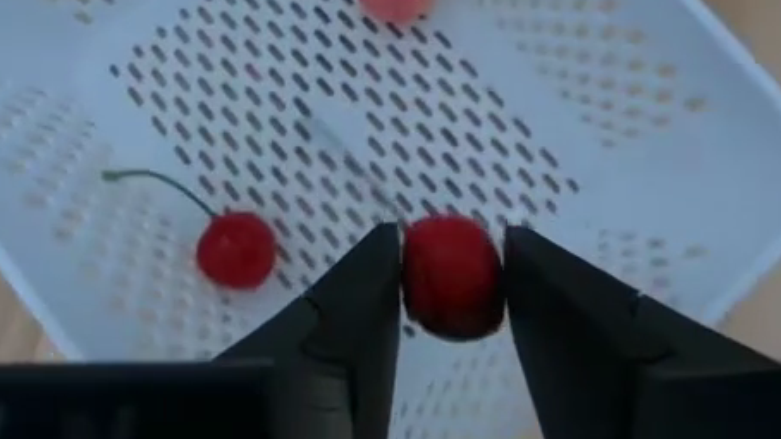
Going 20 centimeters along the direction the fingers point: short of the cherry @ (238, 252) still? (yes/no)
no
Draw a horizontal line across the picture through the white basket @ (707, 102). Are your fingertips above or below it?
The fingertips appear below the white basket @ (707, 102) in the picture.
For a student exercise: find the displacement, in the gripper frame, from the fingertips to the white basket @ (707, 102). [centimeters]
6.0 centimeters to the right, 2.4 centimeters up and 2.7 centimeters forward to reach the white basket @ (707, 102).
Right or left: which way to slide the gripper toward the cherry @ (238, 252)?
Should be left.
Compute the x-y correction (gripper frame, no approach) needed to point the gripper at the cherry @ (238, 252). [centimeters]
The sideways and vertical offset from the gripper's axis to the cherry @ (238, 252) is 6.3 centimeters to the left and 3.4 centimeters down.
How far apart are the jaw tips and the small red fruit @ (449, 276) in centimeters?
Close to 1.5 centimeters.
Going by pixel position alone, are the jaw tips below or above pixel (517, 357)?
In the photo, the jaw tips are above pixel (517, 357).
